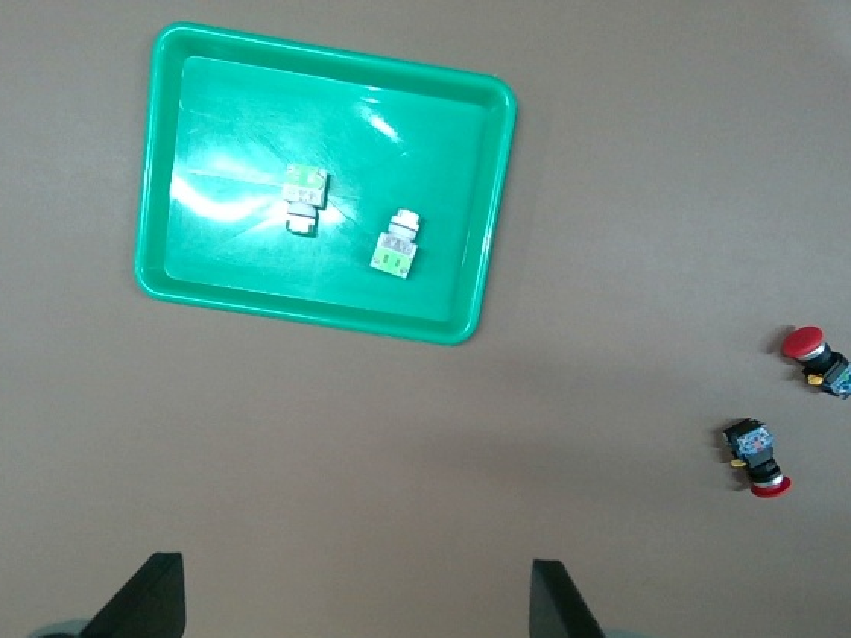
width of the green tray ... 33.6 cm
the green tray depth (from camera) ... 56.9 cm
lens-to-red cap at column 804, row 341 distance ... 59.0 cm
